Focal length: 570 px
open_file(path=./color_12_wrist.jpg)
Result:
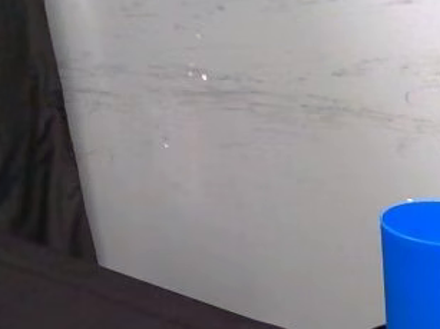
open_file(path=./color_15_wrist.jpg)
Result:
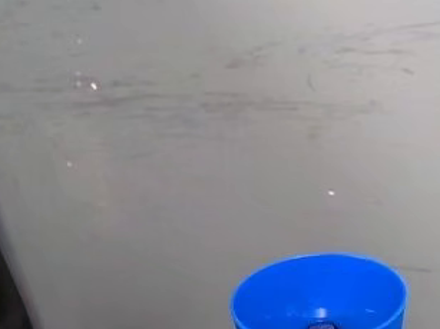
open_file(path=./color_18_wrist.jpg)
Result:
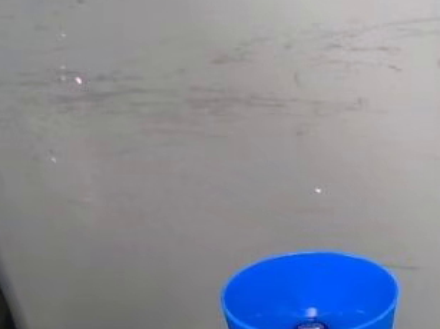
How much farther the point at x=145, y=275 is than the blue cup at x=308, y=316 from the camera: 24.3in.
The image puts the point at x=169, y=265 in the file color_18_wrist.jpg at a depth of 32.0in.
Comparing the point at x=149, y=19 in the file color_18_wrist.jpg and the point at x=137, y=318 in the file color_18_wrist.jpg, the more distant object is the point at x=137, y=318 in the file color_18_wrist.jpg.
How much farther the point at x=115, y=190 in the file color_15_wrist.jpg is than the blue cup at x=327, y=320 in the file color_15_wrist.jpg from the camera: 23.9in.
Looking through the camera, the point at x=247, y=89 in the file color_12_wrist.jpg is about 32.8in away.
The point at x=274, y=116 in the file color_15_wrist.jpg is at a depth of 26.1in.
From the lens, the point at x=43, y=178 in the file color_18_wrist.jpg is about 34.3in away.
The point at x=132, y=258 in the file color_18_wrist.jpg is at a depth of 33.2in.
